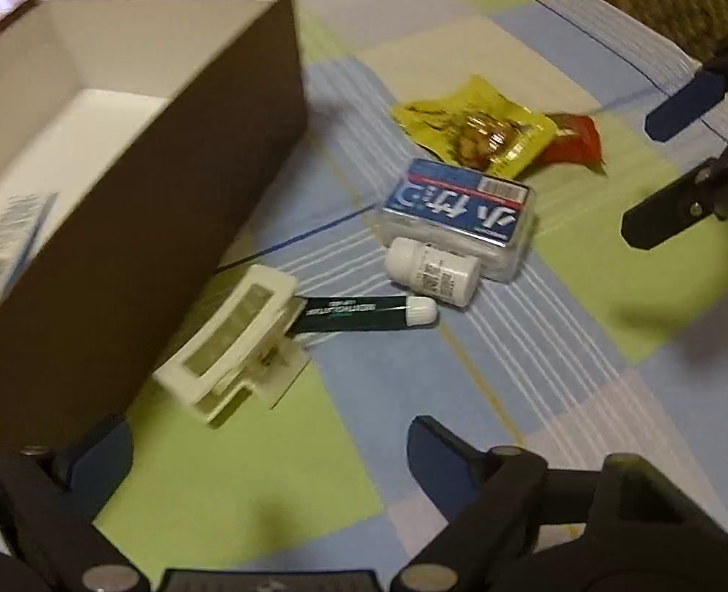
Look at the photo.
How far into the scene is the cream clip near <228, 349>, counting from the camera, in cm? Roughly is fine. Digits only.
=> 25
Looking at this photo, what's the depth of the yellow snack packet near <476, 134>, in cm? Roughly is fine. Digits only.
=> 34
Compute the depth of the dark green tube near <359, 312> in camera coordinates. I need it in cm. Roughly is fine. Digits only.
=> 28
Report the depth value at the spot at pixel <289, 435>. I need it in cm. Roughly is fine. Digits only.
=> 25
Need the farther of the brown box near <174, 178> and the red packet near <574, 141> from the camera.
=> red packet
